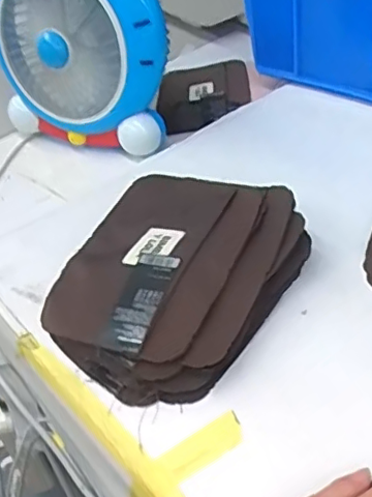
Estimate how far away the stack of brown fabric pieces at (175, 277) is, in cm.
51.8
